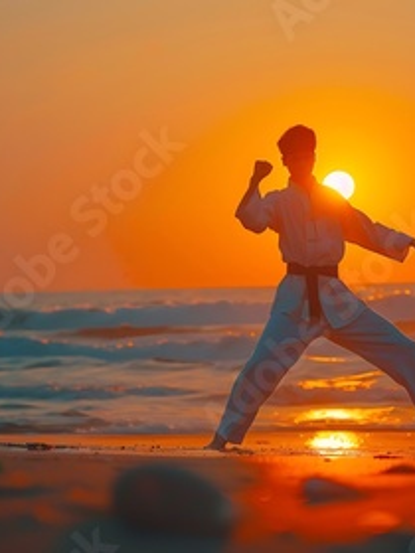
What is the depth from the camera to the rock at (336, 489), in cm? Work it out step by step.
Opposite edges: (301, 490), (362, 491)
True size parallel to the image plane ≈ 20.3 cm
Size in pixels = √((362 - 301)² + (491 - 490)²) = 61 px
Focal length ≈ 1400 px
Distance = focal length · true size / size in pixels = 1400 · 20.3 / 61 = 465.9 cm
